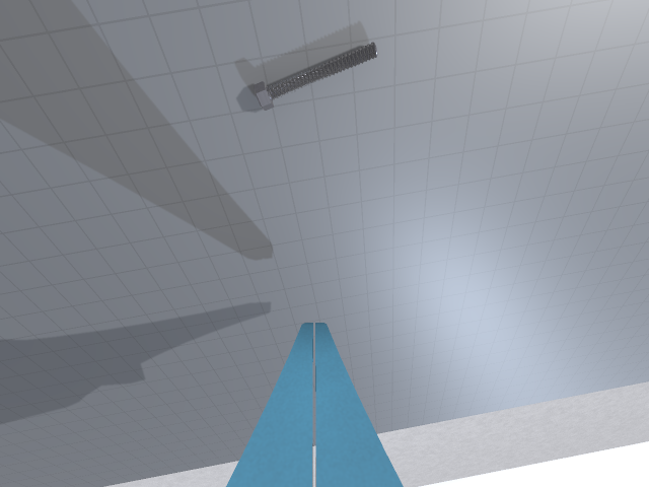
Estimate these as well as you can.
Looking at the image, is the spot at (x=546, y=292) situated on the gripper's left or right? Right
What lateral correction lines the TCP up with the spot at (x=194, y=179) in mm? 29 mm left
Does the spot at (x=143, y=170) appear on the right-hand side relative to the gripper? No
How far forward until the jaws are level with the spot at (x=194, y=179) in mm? 8 mm
